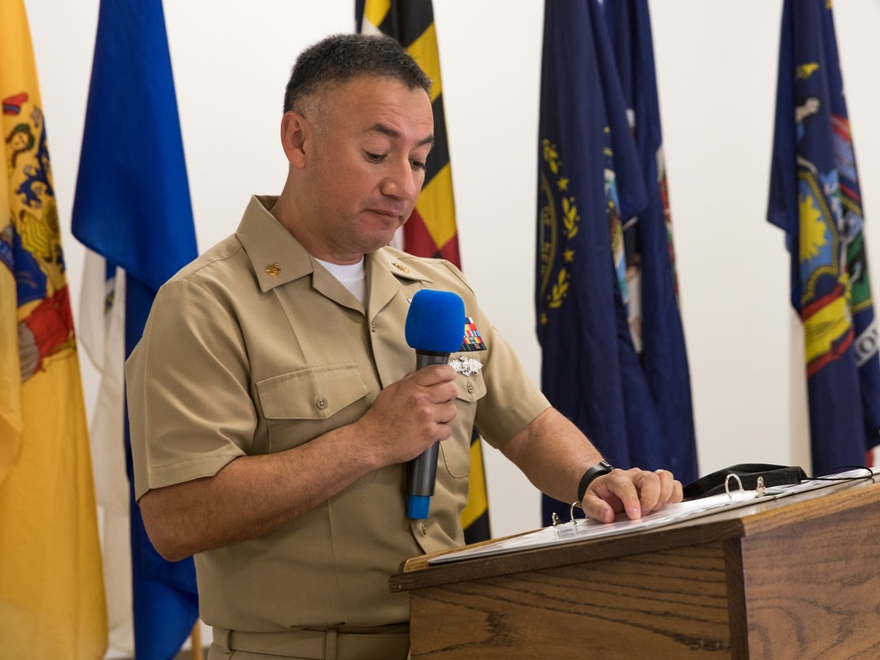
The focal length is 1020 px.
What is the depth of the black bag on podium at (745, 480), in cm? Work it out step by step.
Edges: (683, 487), (802, 469)
Real size ~ 17.9 cm
Size in pixels = sqrt((802 - 683)**2 + (487 - 469)**2) = 120 px
Depth = focal length * real size / size in pixels = 1020 * 17.9 / 120 = 152.2 cm
